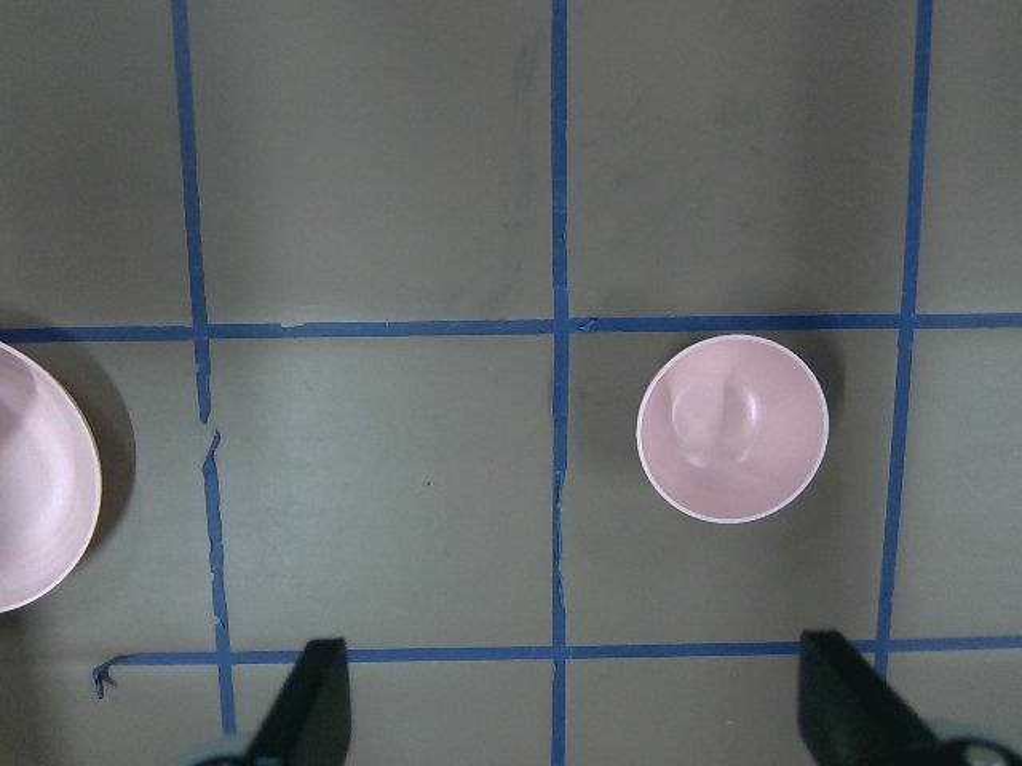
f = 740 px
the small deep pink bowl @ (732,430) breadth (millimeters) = 118
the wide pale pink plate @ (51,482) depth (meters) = 0.514
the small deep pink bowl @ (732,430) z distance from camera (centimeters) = 51.5
